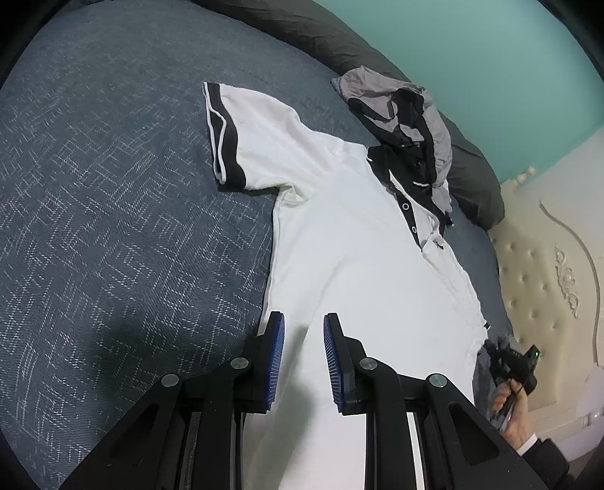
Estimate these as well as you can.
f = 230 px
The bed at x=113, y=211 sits 10 centimeters from the camera.
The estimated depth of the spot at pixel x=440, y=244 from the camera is 41 centimeters.
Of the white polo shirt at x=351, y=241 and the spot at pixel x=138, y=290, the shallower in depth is the spot at pixel x=138, y=290.
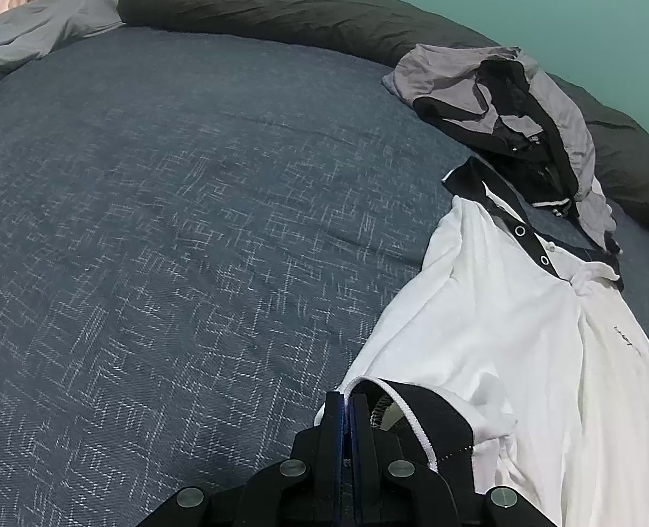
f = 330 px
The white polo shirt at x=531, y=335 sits 21 centimeters from the camera.
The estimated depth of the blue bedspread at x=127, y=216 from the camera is 20 centimeters.
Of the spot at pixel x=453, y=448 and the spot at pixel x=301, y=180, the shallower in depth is the spot at pixel x=453, y=448.
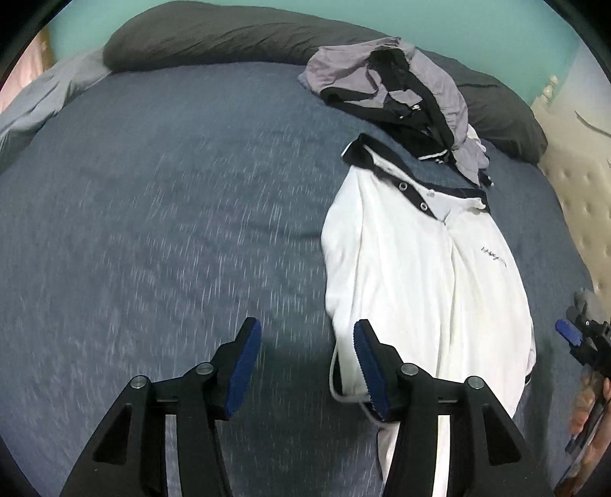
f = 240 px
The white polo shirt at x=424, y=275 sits 23 centimeters from the camera.
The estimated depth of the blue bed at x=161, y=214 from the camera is 22 centimeters.
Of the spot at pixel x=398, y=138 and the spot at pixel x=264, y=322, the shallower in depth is the spot at pixel x=264, y=322.
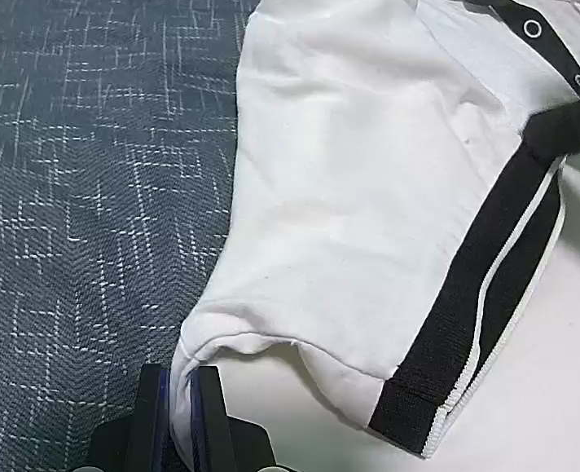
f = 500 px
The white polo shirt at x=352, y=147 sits 17 centimeters from the camera.
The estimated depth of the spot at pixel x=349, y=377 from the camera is 14 centimeters.
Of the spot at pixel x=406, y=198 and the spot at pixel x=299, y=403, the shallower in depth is the spot at pixel x=299, y=403.
